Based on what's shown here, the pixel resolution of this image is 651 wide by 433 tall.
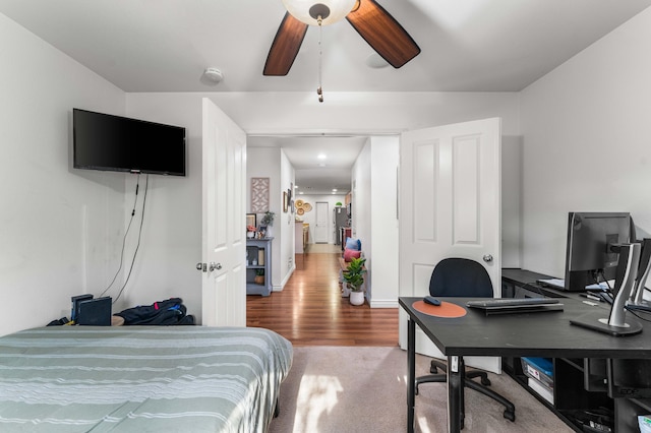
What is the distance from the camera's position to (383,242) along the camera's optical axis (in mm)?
3828

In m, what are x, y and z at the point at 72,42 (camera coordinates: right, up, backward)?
(-1.76, 1.21, -1.89)

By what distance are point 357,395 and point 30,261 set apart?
237 cm

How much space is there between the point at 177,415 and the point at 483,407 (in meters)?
1.87

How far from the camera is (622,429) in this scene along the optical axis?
4.26 ft

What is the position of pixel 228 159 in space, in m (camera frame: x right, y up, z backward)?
(-0.82, 0.48, -2.29)

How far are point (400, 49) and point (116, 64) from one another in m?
2.21

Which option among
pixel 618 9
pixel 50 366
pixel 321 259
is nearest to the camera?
pixel 50 366

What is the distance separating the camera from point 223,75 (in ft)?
7.63

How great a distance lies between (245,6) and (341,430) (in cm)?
252

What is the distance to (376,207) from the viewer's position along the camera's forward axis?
3.84 meters

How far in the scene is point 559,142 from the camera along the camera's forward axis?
7.09ft

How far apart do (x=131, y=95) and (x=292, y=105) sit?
5.13ft

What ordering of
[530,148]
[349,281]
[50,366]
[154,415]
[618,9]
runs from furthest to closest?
[349,281]
[530,148]
[618,9]
[50,366]
[154,415]

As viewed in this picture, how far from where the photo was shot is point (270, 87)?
8.32ft

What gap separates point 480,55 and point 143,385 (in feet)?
9.26

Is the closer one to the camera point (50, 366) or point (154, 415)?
point (154, 415)

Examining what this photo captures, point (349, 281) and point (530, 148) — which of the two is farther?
point (349, 281)

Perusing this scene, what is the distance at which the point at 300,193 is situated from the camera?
1180 cm

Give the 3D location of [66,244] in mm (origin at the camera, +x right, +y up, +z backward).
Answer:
(-1950, -211, -2047)

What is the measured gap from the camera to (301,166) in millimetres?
6156

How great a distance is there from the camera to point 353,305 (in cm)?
386
